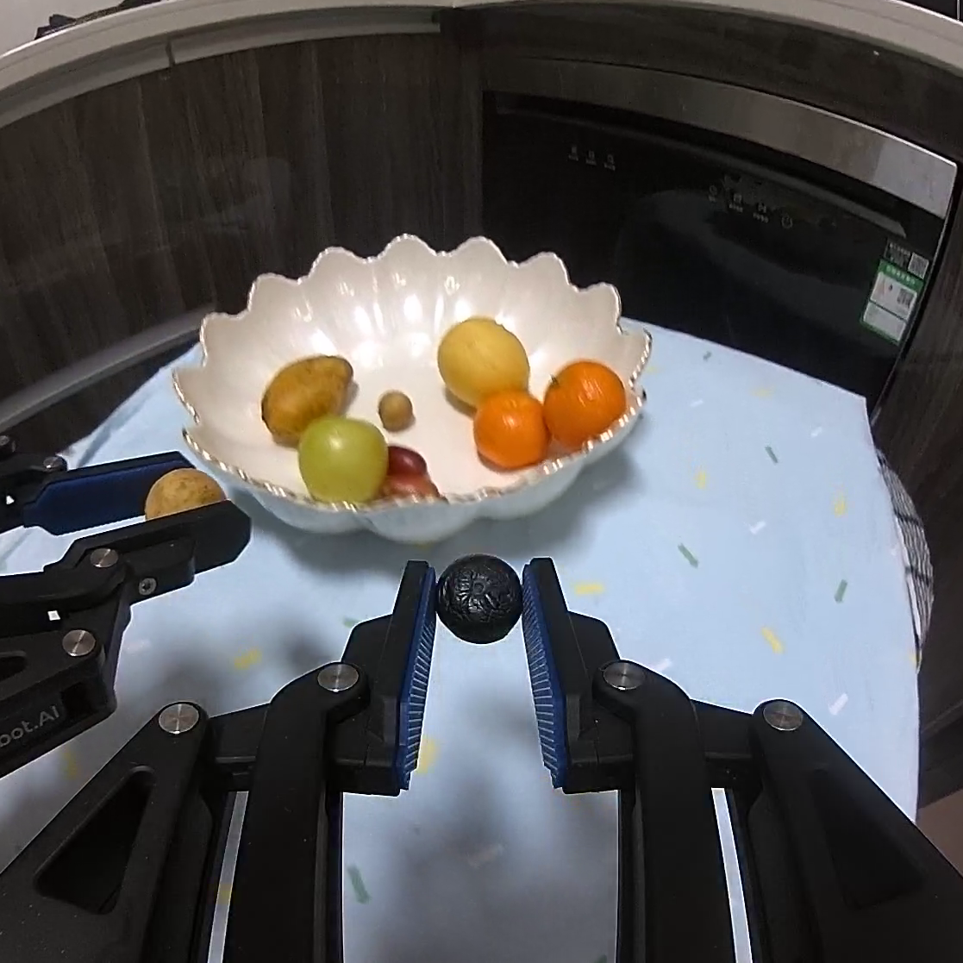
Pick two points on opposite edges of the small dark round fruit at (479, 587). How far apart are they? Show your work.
Actual span ≈ 2.0 cm
Edges: (479, 554), (479, 642)
Span in the image = 642 - 554 = 88 px
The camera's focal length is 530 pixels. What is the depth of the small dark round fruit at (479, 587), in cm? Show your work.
Depth = focal length * actual span / span in the image = 530 * 2.0 / 88 = 12.0 cm
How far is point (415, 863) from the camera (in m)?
0.150
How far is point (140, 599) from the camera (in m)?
0.102
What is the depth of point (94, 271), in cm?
46.5
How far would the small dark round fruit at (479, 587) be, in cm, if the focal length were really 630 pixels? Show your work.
Depth = focal length * actual span / span in the image = 630 * 2.0 / 88 = 14.3 cm
